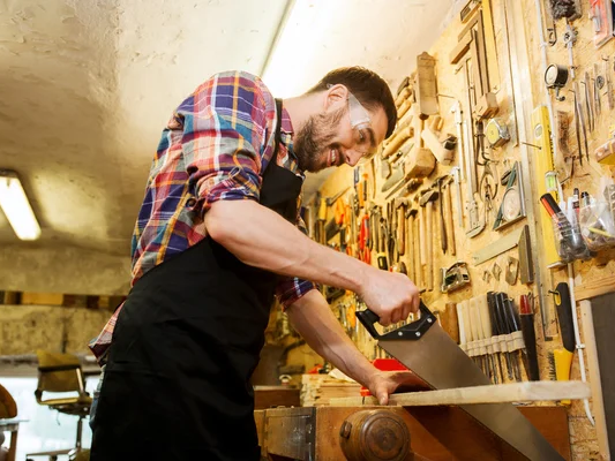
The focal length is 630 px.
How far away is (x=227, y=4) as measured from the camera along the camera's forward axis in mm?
3595

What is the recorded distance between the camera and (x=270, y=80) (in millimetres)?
4300

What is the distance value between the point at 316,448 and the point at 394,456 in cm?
29

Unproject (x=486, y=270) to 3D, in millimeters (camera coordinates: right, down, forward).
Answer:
(869, 193, 3032)

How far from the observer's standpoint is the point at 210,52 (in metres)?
4.08

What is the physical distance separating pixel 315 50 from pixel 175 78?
1083mm

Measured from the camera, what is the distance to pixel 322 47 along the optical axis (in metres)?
3.93

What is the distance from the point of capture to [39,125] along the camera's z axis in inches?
206

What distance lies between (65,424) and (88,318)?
1.82 meters

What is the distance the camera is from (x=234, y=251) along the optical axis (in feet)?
4.99

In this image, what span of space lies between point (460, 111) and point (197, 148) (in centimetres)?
216

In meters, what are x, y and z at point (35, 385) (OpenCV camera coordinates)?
(-4.07, 2.32, 9.41)

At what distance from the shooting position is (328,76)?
2140 millimetres

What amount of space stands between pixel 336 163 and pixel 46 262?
818 centimetres

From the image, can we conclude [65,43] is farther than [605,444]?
Yes

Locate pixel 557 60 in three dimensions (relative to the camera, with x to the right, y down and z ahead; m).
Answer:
(1.05, -0.71, 2.61)

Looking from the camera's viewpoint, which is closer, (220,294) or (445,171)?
(220,294)

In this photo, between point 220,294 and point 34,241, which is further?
point 34,241

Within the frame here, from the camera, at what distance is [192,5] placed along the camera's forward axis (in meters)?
3.62

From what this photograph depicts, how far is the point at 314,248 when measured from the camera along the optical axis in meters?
1.56

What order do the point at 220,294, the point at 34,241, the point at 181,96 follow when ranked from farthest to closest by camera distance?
1. the point at 34,241
2. the point at 181,96
3. the point at 220,294

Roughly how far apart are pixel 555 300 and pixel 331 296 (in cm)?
287

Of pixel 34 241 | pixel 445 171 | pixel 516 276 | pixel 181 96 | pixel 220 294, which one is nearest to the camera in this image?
pixel 220 294
